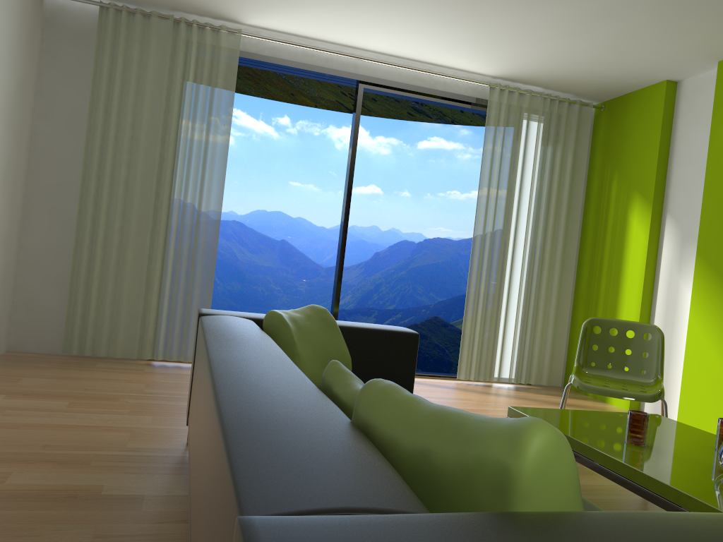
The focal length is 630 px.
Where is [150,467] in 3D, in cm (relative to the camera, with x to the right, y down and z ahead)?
(-84, 79, 251)

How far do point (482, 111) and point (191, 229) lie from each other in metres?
2.72

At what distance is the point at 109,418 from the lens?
10.3ft

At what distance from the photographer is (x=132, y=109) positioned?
4.61 meters

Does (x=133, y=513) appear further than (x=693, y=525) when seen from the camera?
Yes

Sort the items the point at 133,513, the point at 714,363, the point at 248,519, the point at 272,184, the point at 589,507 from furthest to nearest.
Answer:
the point at 272,184, the point at 714,363, the point at 133,513, the point at 589,507, the point at 248,519

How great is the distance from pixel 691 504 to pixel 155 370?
11.8 ft

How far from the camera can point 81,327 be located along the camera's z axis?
4.57 metres

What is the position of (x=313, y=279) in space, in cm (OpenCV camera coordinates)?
(-87, 16, 1143)

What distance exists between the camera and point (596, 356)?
3686 mm

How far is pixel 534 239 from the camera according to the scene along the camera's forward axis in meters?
5.54

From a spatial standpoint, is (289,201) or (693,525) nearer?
(693,525)

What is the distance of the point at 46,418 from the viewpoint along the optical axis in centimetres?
302

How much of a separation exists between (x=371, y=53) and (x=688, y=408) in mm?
3592

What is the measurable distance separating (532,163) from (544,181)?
202 mm

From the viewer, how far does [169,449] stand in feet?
9.06

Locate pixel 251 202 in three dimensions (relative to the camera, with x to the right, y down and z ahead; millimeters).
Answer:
(-1956, -1206, 11084)

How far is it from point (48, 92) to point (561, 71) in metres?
3.93

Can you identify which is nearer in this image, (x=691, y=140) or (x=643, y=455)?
(x=643, y=455)

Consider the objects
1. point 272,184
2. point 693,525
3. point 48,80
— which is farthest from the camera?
point 272,184

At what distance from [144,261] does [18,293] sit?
925mm

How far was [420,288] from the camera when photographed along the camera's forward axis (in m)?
11.5

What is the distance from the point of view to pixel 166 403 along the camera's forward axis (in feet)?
11.7
